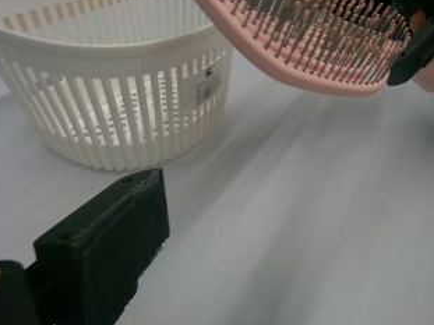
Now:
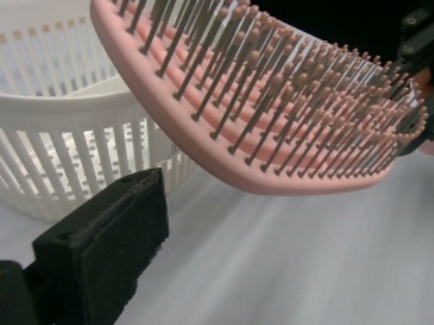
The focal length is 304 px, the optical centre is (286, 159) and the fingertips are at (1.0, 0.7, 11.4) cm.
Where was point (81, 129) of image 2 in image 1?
[125, 75]
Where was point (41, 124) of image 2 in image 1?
[94, 70]
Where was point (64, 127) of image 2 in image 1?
[113, 73]
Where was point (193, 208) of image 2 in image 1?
[217, 157]
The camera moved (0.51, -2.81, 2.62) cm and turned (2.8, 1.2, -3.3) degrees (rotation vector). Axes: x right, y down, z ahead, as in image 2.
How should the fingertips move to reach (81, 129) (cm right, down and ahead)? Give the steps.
In image 1: (125, 75)
Lens distortion: small
Without the rotation = (125, 75) rotated by (-2.8, -1.2, 3.3) degrees = (124, 81)
Shift in y = 81 - 129 = -48 px
Pixels from centre = 81 - 159 = -78 px
Depth = (focal length · move down - pixels from centre · move ahead) / shift = (304 · (-2.81) - (-78) · 2.62) / (-48) = (-854.24 - (-204.36)) / (-48) = -649.88 / (-48) = 13.5 cm
Right of the camera = (x - centre x) · depth / focal length = (81 - 286) · 13.5 / 304 = -9.1 cm
Down from the camera = (y - centre y) · depth / focal length = (129 - 159) · 13.5 / 304 = -1.3 cm
From the fingertips = (right, down, depth) - fingertips = (-9.1, -1.3, 13.5) - (1.0, 0.7, 11.4) = (-10.1, -2.0, 2.1) cm
If I closed now, would that point be between the fingertips? no
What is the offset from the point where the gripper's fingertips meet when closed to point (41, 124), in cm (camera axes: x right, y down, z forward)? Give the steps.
In image 1: (94, 70)
Lens distortion: small
Without the rotation = (94, 70) rotated by (-2.8, -1.2, 3.3) degrees = (93, 74)
Shift in x = 93 - 41 = 52 px
Pixels from centre = 93 - 286 = -193 px
Depth = (focal length · move right - pixels from centre · move ahead) / shift = (304 · 0.51 - (-193) · 2.62) / 52 = (155.04 - (-505.66)) / 52 = 660.7 / 52 = 12.7 cm
Right of the camera ≈ -10.4 cm
Down from the camera ≈ -1.5 cm
From the fingertips = (right, down, depth) - fingertips = (-10.4, -1.5, 12.7) - (1.0, 0.7, 11.4) = (-11.4, -2.2, 1.3) cm
If I closed now, would that point be between the fingertips? no
